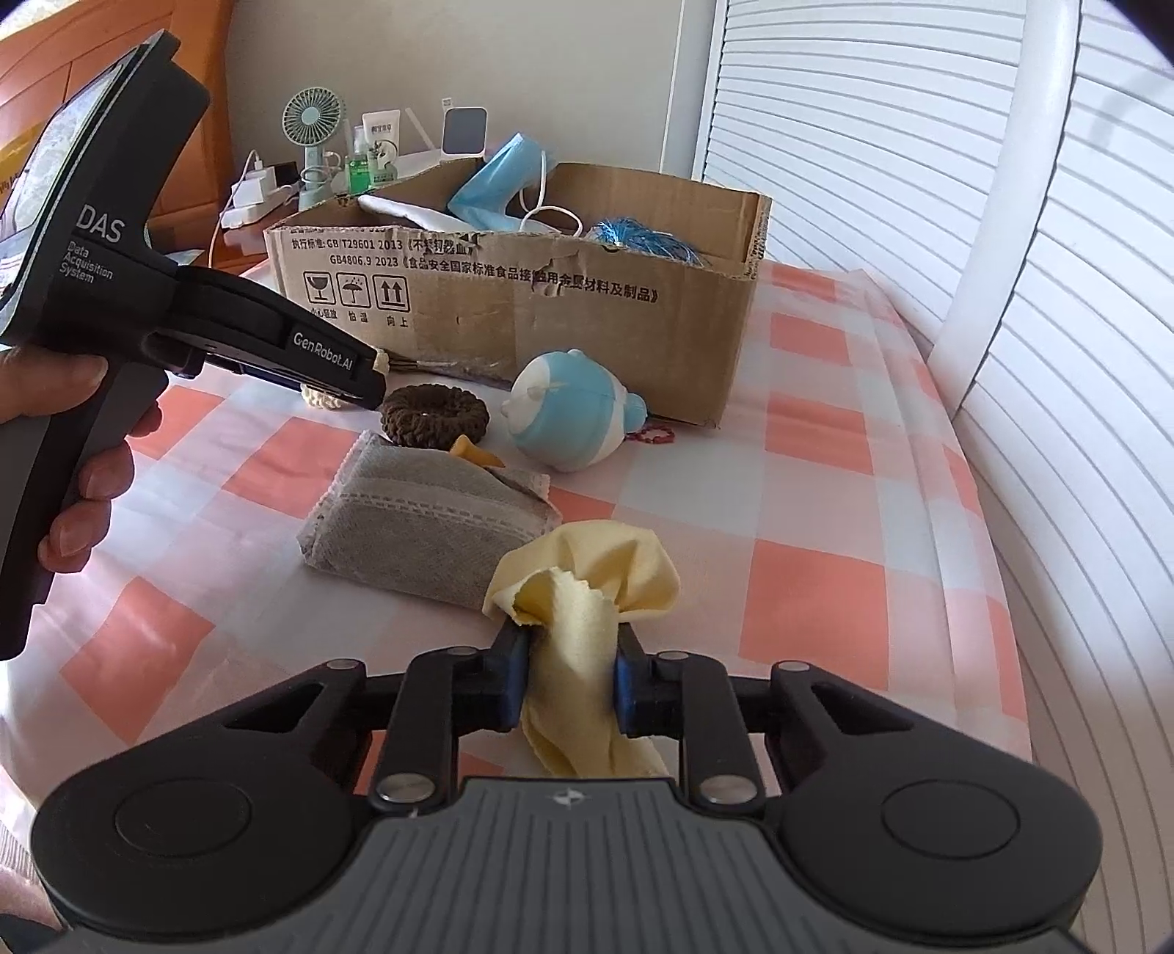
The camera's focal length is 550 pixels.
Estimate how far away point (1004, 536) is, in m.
0.284
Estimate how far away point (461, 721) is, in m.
0.096
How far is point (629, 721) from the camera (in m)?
0.099
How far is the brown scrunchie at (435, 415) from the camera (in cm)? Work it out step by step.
True span ≈ 4.5 cm
Edges: (381, 412), (488, 421)
Span in the image = √((488 − 381)² + (421 − 412)²) = 107 px
Distance from the camera = focal length × true span ÷ span in the image = 550 × 4.5 ÷ 107 = 23.1 cm
